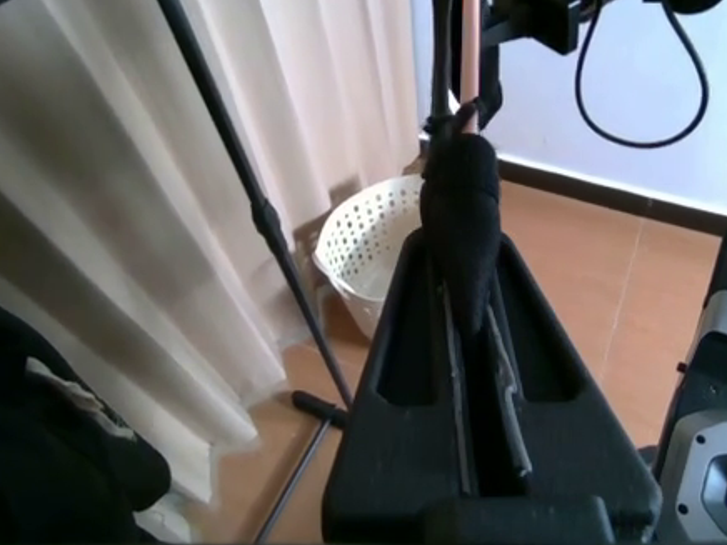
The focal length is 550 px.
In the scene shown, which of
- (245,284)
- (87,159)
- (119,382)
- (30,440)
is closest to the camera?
(30,440)

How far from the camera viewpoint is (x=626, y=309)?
1.44m

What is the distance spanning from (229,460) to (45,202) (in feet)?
2.90

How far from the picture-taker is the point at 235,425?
1.34 metres

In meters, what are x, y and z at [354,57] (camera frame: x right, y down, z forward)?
(-0.020, -0.535, 1.343)

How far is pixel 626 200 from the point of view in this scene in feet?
5.26

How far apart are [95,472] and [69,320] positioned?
1.505 feet

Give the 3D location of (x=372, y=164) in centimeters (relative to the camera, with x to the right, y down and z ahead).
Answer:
(3.2, -33.2, 165.7)

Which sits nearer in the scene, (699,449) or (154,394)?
(699,449)

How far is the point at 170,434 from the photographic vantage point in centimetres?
119.6

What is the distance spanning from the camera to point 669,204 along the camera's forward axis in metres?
1.53

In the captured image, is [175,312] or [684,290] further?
[684,290]

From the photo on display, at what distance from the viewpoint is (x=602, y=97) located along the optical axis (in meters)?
1.41

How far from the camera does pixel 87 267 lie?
2.617 ft

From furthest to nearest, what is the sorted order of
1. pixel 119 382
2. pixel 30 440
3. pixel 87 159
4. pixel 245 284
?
pixel 245 284, pixel 119 382, pixel 87 159, pixel 30 440

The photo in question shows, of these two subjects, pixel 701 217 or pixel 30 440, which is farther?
pixel 701 217

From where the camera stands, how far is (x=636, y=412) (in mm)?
1266

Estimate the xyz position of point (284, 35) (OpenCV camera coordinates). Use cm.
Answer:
(-15.0, -45.8, 105.4)

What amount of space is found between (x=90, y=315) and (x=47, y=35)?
1.322 feet

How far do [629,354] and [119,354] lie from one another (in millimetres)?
1184

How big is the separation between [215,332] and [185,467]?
0.34 meters

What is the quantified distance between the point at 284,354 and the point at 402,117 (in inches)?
32.08

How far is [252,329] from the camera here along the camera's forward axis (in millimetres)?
1243
